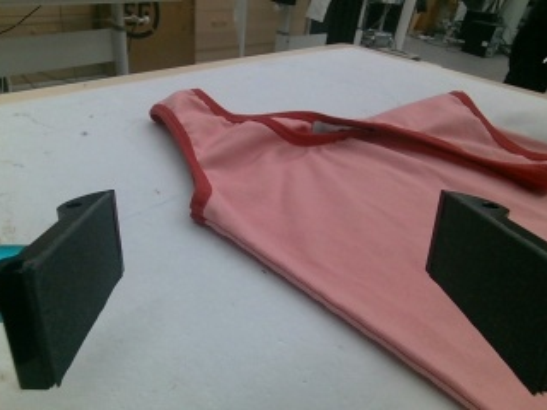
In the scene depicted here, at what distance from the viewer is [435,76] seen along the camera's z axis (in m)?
0.57

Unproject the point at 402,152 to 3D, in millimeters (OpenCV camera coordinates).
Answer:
(102, -42, 307)

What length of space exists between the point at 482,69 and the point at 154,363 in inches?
147.39

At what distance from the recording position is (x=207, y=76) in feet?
1.41

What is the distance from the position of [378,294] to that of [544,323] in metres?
0.11

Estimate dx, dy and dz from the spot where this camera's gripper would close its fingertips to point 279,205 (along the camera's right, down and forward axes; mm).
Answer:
(4, -7, 116)

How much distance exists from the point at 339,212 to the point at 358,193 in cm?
2.9

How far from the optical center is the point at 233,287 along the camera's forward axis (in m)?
0.17

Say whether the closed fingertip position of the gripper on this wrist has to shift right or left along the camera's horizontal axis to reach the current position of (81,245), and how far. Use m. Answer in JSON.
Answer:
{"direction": "left", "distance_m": 0.041}

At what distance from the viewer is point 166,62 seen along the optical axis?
222.7cm

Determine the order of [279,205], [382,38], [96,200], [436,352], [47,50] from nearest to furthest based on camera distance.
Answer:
[96,200]
[436,352]
[279,205]
[47,50]
[382,38]

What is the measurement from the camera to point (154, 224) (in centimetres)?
19.8

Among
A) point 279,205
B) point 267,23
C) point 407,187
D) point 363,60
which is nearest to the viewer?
point 279,205

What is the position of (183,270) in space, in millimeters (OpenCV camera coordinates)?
(-43, 31, 173)

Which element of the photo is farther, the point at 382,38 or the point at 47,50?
the point at 382,38

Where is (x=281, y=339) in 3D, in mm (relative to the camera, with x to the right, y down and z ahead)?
(3, 54, 151)

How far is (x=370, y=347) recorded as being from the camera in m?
0.15

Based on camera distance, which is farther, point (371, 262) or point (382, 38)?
point (382, 38)

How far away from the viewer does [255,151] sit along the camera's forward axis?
0.28 metres

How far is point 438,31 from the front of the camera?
3.72 m

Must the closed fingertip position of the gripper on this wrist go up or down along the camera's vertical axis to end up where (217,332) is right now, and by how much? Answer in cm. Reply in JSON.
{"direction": "down", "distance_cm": 4.4}

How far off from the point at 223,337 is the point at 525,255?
108mm

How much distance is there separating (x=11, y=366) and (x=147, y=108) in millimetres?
256

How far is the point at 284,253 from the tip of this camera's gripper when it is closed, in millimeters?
81

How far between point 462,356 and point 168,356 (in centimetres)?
11.8

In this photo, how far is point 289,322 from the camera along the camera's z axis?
0.16 metres

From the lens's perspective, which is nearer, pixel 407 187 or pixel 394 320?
pixel 394 320
